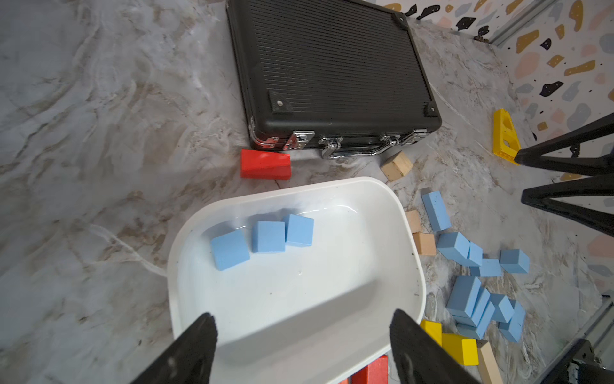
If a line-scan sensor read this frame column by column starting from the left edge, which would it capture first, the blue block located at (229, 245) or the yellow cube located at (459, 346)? The blue block
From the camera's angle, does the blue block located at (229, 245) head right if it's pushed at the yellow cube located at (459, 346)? Yes
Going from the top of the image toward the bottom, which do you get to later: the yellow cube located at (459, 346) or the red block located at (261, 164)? The yellow cube
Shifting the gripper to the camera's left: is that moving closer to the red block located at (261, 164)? Yes
